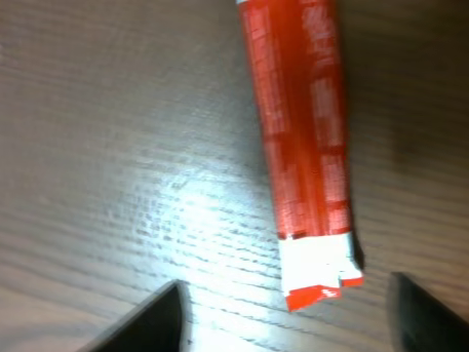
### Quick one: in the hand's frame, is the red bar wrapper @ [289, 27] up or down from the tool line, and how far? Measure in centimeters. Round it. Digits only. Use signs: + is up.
7

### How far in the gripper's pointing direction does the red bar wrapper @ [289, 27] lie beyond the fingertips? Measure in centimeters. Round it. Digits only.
5

